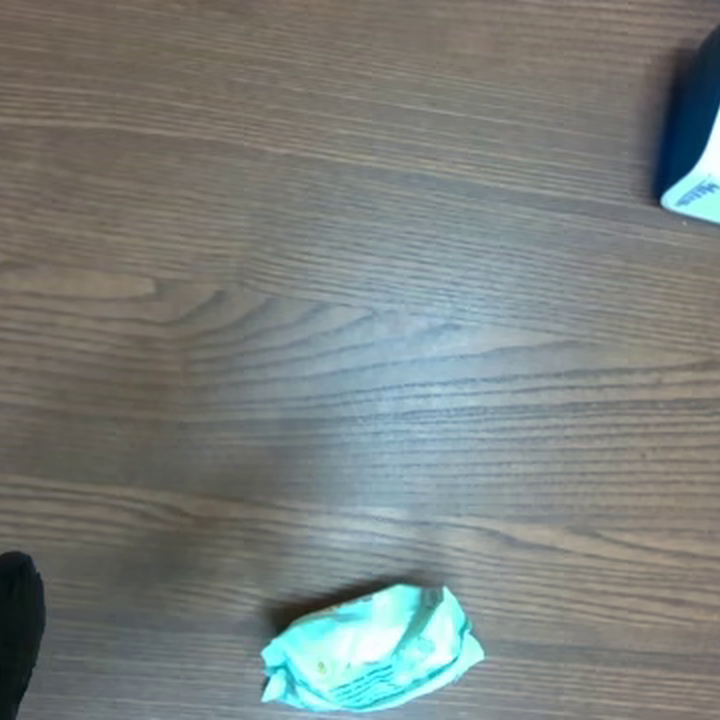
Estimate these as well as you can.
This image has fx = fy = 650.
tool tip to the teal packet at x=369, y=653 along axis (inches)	6.8
